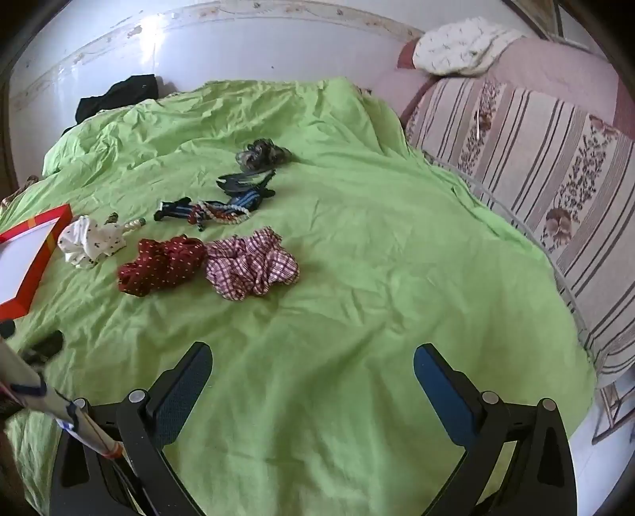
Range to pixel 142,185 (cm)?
36.7 centimeters

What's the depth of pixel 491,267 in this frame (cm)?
26.4 centimeters

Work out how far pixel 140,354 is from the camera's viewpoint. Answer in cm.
14.2 centimeters

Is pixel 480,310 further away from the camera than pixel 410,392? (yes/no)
Yes

